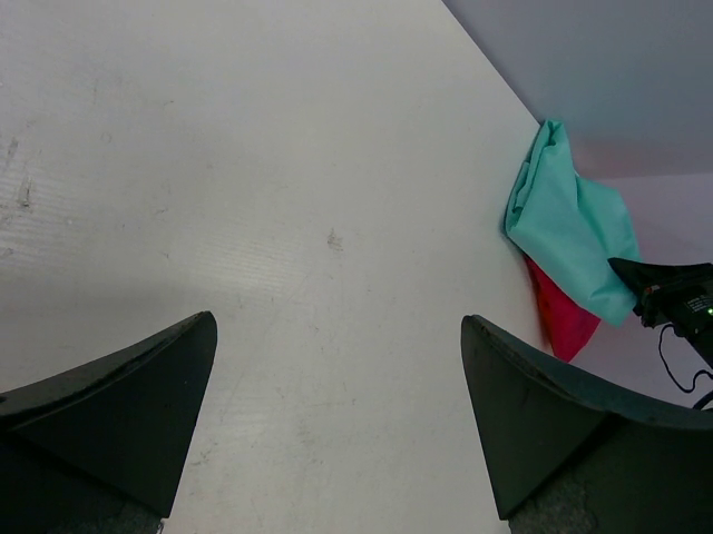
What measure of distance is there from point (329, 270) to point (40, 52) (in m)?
0.21

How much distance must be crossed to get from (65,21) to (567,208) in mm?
575

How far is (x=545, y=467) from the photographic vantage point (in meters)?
0.09

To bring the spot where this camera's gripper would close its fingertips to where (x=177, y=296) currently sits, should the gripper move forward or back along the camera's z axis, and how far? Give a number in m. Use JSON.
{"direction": "forward", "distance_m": 0.093}

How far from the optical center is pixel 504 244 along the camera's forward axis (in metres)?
0.57

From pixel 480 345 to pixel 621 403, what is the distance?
5.4 cm

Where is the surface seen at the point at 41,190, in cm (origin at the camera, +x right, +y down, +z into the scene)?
(-13.8, -3.6, 19.1)

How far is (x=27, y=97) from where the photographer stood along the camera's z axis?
0.607ft

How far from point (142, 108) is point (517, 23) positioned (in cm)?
38.5

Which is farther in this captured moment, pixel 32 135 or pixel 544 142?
pixel 544 142

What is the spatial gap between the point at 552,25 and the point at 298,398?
1.394 feet

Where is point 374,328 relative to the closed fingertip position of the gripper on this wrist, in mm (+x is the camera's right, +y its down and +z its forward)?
(23, 32, 228)

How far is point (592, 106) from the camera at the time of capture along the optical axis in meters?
0.57

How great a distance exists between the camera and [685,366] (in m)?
0.71

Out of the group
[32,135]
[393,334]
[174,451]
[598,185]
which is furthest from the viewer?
[598,185]

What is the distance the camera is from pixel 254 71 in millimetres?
268

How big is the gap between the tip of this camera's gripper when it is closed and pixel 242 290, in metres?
0.14

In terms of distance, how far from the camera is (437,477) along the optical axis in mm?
482

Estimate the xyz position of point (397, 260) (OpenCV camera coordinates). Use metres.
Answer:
(0.039, -0.010, 0.396)

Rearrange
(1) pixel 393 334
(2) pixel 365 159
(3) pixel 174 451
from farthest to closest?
(1) pixel 393 334
(2) pixel 365 159
(3) pixel 174 451

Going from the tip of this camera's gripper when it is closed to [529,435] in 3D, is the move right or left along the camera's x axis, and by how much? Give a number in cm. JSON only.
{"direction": "right", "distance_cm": 4.2}

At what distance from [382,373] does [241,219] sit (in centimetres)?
19.7

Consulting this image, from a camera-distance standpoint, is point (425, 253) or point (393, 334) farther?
point (425, 253)

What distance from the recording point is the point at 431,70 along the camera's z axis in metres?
0.41

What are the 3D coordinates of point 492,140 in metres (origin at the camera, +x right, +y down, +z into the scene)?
(0.166, -0.158, 0.523)

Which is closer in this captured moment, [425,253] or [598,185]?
[425,253]

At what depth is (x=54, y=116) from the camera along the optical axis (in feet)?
0.63
